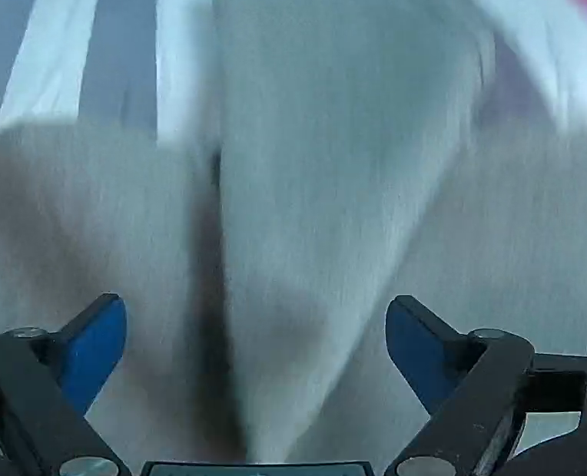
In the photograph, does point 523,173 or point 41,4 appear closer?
point 523,173

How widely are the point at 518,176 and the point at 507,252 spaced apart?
44mm

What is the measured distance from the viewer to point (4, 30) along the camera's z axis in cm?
37.1

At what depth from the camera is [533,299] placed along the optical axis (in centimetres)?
23.8

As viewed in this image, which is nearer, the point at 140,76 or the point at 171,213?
the point at 171,213

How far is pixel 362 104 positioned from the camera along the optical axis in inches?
11.81

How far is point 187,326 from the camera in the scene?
0.244m

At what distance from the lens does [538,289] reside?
0.240 metres

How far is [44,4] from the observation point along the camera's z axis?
0.384 m

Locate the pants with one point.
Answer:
(320,160)

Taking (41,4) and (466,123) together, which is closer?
(466,123)

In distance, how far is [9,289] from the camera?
0.846ft

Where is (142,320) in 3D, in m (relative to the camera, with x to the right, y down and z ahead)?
(-0.066, 0.037, 0.246)

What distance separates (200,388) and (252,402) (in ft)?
0.074

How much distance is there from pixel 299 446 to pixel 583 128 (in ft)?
0.722

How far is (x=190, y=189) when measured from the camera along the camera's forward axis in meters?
0.281

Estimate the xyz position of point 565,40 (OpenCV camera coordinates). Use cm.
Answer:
(17.6, -12.1, 32.1)

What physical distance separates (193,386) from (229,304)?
39 mm
